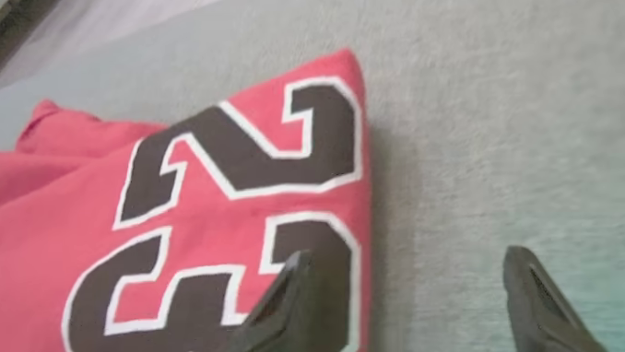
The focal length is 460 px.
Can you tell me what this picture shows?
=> A red garment with large black, white-outlined numerals lies on a grey surface, with two dark gripper fingers reaching in from the bottom edge.
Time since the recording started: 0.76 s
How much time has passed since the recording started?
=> 0.76 s have passed since the recording started.
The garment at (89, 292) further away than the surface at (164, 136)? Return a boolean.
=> False
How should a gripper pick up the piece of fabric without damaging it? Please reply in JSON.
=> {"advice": "Pinch a fold or edge of the cloth gently, lift it slowly, and avoid scraping or tugging at the printed areas."}
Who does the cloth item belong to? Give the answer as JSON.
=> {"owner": null, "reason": "The photo doesn't show who owns it, so I can't tell."}
